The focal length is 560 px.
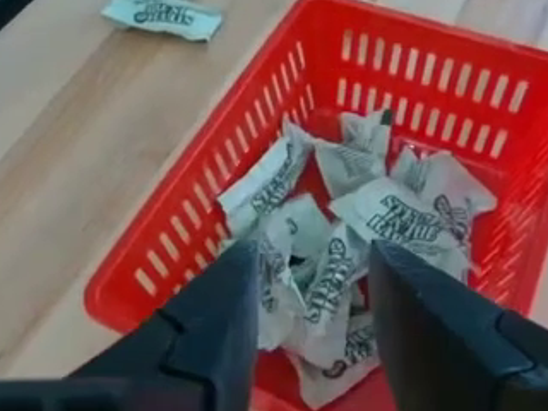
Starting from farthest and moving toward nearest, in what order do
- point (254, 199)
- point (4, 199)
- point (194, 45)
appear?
point (194, 45), point (4, 199), point (254, 199)

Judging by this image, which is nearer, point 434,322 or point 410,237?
point 434,322

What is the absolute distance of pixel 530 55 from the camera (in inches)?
7.79

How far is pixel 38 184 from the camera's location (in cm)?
25.5

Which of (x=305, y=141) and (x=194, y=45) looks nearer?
(x=305, y=141)

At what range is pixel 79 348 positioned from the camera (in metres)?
0.213

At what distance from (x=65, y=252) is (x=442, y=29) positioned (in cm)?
17.6

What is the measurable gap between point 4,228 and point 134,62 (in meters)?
0.107

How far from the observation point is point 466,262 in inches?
8.17

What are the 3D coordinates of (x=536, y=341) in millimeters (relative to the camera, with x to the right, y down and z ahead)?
(31, 16, 66)

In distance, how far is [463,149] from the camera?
0.237 metres

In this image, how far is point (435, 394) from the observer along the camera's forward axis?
0.075 meters

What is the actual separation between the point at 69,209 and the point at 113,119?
0.052m

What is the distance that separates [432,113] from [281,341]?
0.117 meters

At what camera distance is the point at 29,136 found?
0.270 m

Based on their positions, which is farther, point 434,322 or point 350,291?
point 350,291

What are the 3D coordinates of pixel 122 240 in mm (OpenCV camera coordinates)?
(-46, 10, 170)

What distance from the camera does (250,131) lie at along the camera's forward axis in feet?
0.696

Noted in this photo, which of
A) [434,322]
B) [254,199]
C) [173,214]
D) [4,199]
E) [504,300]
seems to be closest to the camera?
[434,322]

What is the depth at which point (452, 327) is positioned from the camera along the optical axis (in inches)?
2.74

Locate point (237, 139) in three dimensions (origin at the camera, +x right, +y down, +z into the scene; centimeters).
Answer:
(-1.4, -2.4, 20.5)
